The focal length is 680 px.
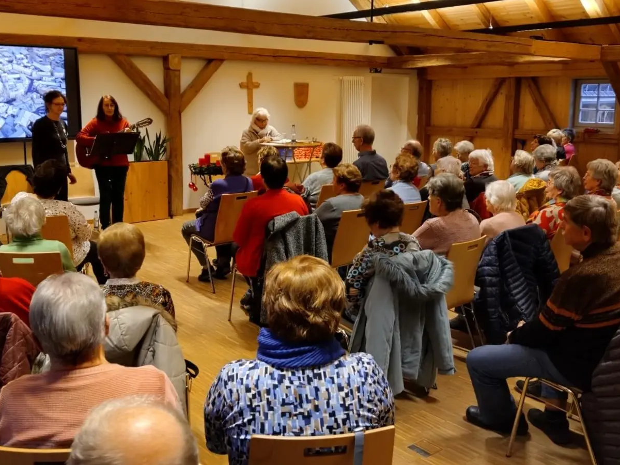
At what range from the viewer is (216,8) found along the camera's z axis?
5.73m

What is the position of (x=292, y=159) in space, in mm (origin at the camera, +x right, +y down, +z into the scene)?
(-238, -995, 9247)

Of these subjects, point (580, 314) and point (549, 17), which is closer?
point (580, 314)

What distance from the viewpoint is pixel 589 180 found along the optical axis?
4.68 m

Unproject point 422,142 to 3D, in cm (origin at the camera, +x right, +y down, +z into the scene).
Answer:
(206, -165, 1247)

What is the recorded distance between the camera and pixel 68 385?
1.71 m

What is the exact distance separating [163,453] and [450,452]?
7.65 feet

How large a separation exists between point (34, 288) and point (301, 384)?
132cm

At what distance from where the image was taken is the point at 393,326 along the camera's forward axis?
10.6ft

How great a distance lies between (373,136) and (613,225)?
4.14 meters

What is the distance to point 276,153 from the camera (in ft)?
15.7

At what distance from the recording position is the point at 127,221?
8729mm

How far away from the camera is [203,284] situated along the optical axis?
229 inches

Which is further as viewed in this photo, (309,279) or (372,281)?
(372,281)

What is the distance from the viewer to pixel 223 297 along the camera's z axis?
17.9ft

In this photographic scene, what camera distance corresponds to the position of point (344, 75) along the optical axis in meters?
11.5

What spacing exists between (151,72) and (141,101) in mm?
422

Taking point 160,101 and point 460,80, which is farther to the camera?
point 460,80

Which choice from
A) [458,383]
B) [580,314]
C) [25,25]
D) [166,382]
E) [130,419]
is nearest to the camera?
[130,419]

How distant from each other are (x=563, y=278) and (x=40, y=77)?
22.7 ft

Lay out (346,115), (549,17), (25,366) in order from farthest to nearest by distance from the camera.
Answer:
(346,115)
(549,17)
(25,366)

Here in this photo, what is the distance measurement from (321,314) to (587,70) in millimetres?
9332

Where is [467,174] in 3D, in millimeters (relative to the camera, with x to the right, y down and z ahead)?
(1529, -564, 6584)
